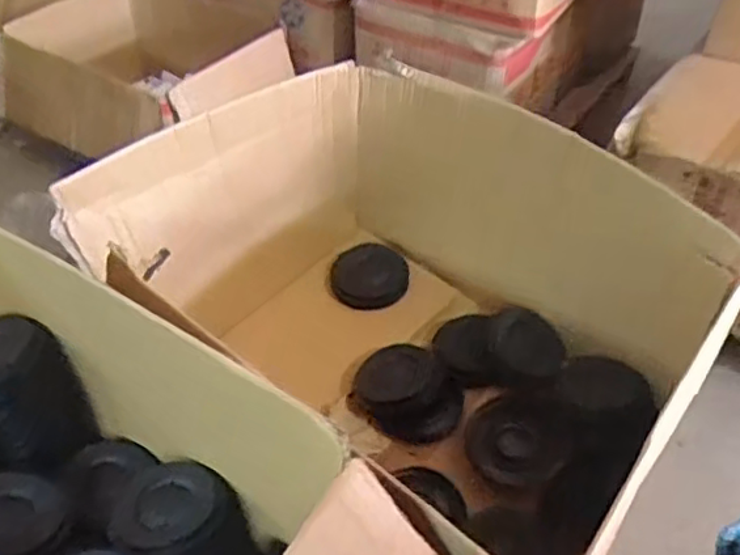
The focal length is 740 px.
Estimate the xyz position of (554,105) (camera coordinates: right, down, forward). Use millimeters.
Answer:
(570, -532, 2294)

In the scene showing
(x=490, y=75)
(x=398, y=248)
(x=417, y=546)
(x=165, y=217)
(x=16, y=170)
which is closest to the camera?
(x=417, y=546)

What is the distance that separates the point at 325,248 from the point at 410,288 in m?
0.15

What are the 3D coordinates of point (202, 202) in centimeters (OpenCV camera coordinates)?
(-23.2, -10.4, 103.0)

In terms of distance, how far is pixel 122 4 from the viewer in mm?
2172

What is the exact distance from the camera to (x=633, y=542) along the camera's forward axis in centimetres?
135.4

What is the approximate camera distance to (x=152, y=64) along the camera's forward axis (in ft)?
7.54

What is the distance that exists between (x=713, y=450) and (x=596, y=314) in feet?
1.72

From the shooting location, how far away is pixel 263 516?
80.6 cm

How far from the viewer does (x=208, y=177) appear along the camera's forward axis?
100.8 centimetres

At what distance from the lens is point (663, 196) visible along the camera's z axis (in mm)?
884

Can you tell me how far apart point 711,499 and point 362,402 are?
2.536ft

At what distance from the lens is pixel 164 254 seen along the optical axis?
40.06 inches

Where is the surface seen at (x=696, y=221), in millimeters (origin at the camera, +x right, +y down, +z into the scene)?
(372, -63, 847)

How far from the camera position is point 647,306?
3.395 ft

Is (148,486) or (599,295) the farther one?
(599,295)

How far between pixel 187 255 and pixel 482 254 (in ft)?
1.44

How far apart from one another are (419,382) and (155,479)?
39.1 centimetres

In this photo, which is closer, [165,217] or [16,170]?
[165,217]

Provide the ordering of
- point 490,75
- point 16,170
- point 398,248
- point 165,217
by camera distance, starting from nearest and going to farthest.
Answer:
point 165,217
point 398,248
point 490,75
point 16,170

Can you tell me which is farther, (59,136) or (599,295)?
(59,136)

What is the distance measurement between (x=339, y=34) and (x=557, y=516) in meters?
1.36

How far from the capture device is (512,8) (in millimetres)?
1711
